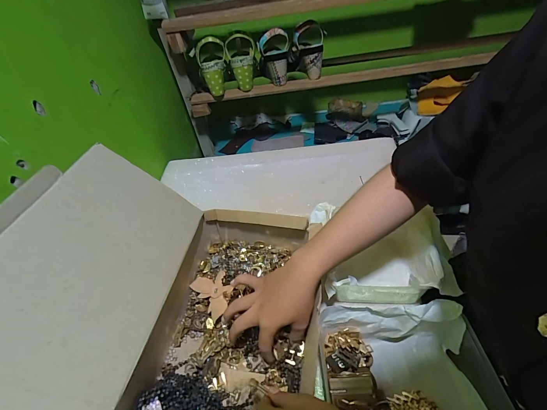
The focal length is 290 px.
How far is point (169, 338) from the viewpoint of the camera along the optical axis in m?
0.424

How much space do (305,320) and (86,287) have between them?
0.263 meters

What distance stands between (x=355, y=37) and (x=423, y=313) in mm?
931

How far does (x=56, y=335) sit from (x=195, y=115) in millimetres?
685

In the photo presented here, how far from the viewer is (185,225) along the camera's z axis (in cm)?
45.3

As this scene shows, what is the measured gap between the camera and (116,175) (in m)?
0.410

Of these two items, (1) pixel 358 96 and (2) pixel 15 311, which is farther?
(1) pixel 358 96

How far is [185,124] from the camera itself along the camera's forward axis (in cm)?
100.0

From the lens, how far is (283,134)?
42.65 inches

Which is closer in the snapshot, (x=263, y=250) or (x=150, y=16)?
(x=263, y=250)

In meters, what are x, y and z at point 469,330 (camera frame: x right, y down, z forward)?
(0.250, 0.159, 0.364)

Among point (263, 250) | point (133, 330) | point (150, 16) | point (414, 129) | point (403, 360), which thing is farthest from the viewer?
point (414, 129)

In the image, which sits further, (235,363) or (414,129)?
(414,129)

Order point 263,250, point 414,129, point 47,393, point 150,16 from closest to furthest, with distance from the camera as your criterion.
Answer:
1. point 47,393
2. point 263,250
3. point 150,16
4. point 414,129

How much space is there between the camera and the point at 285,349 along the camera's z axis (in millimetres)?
400

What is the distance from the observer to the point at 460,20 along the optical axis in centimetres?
97.7

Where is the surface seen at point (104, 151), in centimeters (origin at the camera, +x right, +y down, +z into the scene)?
(-23.9, -7.6, 40.5)

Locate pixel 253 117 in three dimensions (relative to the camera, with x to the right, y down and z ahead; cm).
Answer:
(-8.0, -35.6, 115.8)

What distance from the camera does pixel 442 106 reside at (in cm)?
92.3

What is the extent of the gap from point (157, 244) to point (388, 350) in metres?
0.369

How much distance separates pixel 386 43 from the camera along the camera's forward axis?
98.3 cm

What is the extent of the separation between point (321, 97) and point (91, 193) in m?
0.988

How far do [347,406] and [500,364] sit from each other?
172 millimetres
